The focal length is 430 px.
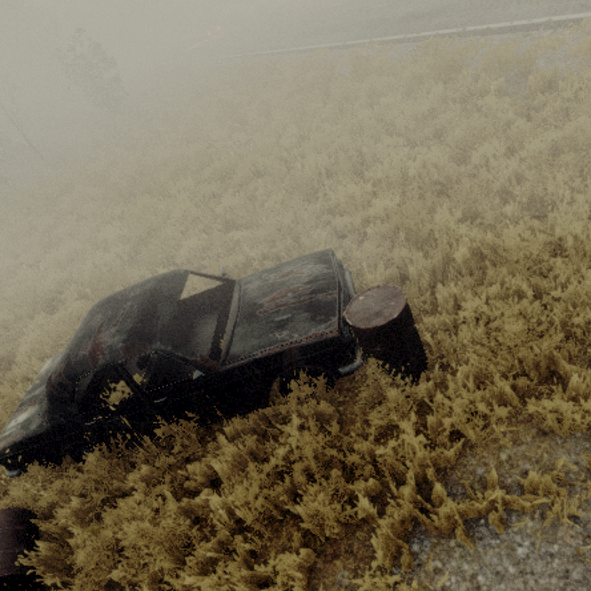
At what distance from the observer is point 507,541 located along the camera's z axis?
264cm

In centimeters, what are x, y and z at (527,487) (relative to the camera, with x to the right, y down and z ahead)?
(169, 139, 279)

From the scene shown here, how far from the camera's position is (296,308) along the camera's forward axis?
426 centimetres

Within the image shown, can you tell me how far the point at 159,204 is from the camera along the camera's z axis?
453 inches

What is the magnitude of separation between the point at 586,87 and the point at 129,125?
23.0 meters

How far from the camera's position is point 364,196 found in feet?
21.6

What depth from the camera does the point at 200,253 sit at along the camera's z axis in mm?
8030

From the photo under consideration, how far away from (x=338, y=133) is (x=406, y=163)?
3.65 meters

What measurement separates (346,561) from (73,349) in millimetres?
3340

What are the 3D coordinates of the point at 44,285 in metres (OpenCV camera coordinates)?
(-5.33, -0.13, 9.86)

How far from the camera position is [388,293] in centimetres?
391

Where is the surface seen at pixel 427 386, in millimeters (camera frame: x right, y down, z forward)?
(1237, 852, 3770)

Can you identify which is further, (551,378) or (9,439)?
(9,439)

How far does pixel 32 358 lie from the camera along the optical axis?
288 inches

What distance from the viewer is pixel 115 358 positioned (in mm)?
4161

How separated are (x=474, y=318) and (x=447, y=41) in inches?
426

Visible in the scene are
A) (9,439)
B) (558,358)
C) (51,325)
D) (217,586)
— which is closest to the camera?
(217,586)

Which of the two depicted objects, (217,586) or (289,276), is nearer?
(217,586)

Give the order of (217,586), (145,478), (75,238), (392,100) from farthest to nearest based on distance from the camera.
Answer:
1. (75,238)
2. (392,100)
3. (145,478)
4. (217,586)

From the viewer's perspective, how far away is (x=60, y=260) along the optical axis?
10.9 m

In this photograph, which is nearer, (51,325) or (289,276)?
(289,276)
